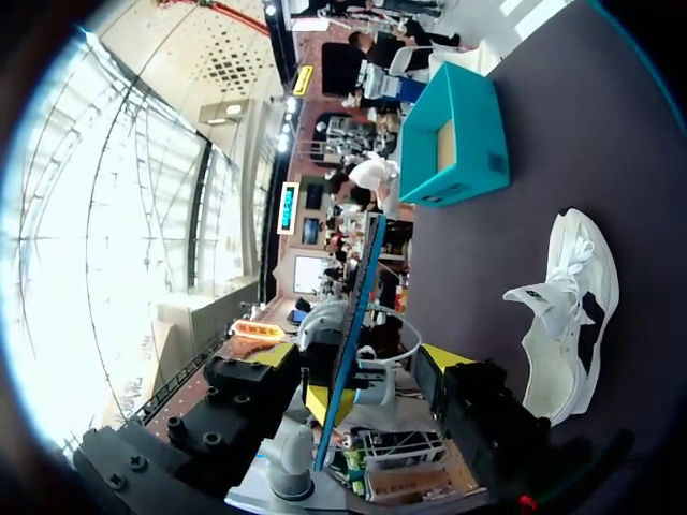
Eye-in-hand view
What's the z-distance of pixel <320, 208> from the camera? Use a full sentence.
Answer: Pixel <320, 208> sits 6.42 metres from the camera.
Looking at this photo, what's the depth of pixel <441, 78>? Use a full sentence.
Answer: The range from the camera to pixel <441, 78> is 0.39 metres.
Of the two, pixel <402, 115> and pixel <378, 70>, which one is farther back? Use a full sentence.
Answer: Depth comparison of pixel <402, 115> and pixel <378, 70>: the farther is pixel <402, 115>.
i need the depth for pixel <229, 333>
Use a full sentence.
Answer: The distance from the camera to pixel <229, 333> is 5.17 metres.
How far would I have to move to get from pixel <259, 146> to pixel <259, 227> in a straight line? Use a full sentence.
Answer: Going straight from pixel <259, 146> to pixel <259, 227> covers 2.54 metres.
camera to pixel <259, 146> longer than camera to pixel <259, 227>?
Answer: no
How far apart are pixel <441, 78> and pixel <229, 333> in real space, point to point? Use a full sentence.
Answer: Taking depth into account, pixel <441, 78> and pixel <229, 333> are 6.48 metres apart.
